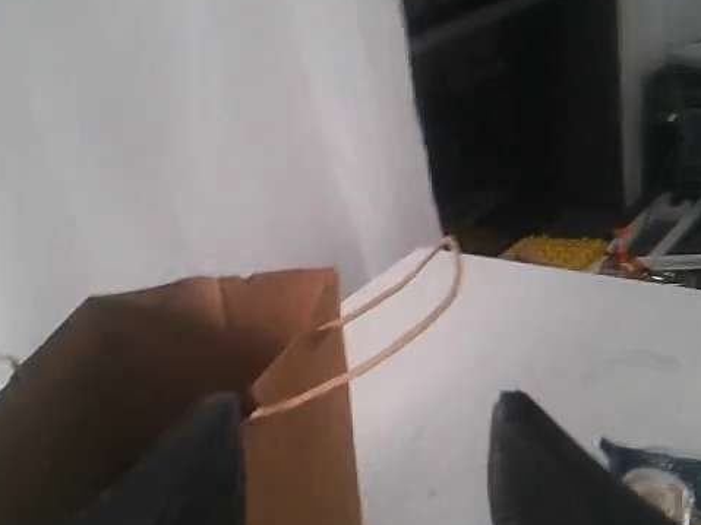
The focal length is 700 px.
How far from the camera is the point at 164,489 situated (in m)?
0.09

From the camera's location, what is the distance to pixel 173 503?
8.4 centimetres

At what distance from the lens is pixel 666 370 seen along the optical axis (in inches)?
23.63

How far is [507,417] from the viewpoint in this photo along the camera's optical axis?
0.355 feet

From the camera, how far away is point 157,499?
0.08 m

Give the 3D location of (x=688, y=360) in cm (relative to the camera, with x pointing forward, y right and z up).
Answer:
(60.5, 28.6, -8.3)

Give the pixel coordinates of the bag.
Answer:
[110,375]

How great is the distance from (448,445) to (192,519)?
20.37 inches

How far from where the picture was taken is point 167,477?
0.09 meters

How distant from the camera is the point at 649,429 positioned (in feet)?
1.77

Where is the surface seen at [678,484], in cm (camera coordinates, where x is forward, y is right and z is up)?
(45.8, 20.9, -14.2)

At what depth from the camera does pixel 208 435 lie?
0.328 feet
